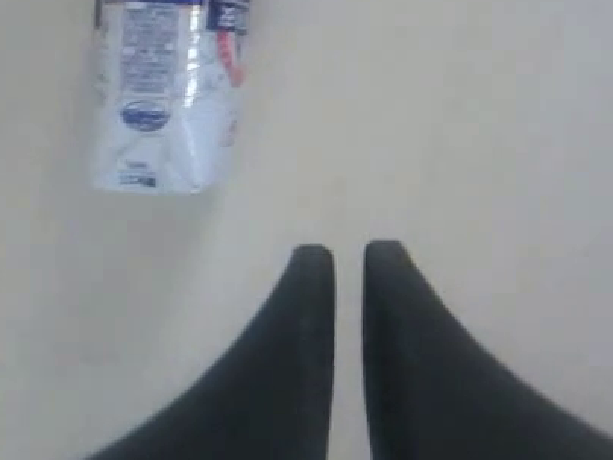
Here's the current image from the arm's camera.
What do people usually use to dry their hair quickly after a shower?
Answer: A hair dryer
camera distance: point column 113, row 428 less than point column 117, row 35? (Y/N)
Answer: Y
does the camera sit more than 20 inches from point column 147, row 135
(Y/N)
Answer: N
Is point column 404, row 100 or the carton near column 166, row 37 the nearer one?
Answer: the carton near column 166, row 37
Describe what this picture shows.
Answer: A blurry view from above shows two dark gripper fingers over a pale surface, with a white and blue printed package partly in view at the upper left.
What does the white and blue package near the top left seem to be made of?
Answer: Shiny plastic or foil-like packaging
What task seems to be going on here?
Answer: Possibly reaching for a package
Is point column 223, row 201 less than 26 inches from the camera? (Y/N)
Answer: Y
